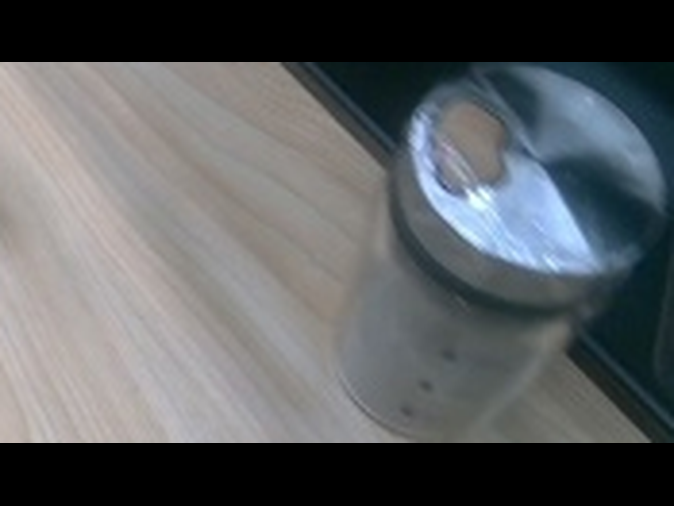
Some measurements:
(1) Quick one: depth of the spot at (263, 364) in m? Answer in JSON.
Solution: {"answer_m": 0.251}
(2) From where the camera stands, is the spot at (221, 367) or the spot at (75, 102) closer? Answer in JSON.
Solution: {"answer": "spot at (221, 367)"}
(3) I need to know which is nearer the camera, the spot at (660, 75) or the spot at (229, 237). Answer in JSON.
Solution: {"answer": "spot at (229, 237)"}
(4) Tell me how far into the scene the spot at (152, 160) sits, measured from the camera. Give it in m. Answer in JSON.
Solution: {"answer_m": 0.281}
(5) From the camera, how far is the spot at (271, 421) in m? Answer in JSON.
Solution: {"answer_m": 0.243}
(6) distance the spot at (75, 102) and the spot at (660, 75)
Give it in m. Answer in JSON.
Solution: {"answer_m": 0.223}
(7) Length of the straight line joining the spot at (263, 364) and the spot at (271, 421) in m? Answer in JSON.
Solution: {"answer_m": 0.017}
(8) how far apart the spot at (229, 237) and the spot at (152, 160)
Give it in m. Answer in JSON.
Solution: {"answer_m": 0.040}
